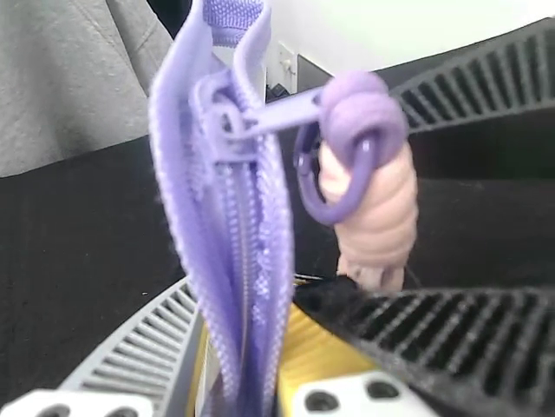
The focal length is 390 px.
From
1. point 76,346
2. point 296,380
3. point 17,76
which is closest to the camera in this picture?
point 296,380

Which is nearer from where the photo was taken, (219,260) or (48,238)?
(219,260)

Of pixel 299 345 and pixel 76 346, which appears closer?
pixel 299 345

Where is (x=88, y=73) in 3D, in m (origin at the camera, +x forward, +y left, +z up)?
(0.456, 0.206, 0.150)

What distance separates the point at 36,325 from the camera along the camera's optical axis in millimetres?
297

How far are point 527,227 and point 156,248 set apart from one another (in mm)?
307

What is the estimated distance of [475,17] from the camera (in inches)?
25.55

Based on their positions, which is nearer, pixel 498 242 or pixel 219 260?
pixel 219 260

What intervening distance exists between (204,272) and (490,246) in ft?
0.970

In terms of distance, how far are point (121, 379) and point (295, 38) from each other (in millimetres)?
1175

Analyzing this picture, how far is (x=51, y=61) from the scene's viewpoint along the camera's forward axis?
43.7 centimetres

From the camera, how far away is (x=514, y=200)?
339 millimetres

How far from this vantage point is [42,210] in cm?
39.6

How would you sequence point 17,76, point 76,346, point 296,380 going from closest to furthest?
point 296,380
point 76,346
point 17,76

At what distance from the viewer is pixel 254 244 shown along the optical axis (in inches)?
3.47

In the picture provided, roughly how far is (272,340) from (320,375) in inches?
0.50

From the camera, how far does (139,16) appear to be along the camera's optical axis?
47.5 centimetres

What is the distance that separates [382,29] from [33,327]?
0.815 m

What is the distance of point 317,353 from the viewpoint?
0.087 meters

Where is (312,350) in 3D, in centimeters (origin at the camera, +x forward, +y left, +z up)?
(8.8, -1.0, -3.3)

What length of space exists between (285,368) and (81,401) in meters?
0.038

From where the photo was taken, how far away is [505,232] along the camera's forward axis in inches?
12.52

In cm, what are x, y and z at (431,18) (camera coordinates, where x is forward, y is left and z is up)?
(71.8, -29.6, 33.5)
